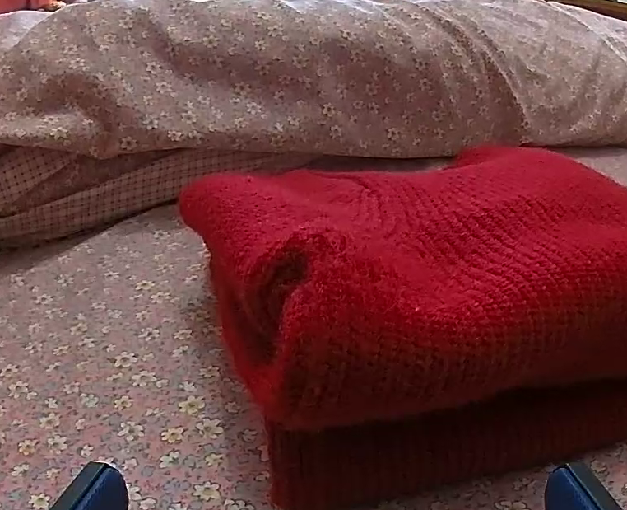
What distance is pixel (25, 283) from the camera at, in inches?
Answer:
The depth is 12.2 inches.
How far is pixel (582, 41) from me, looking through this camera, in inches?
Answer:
Depth: 21.9 inches.
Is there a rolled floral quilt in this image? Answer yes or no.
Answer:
yes
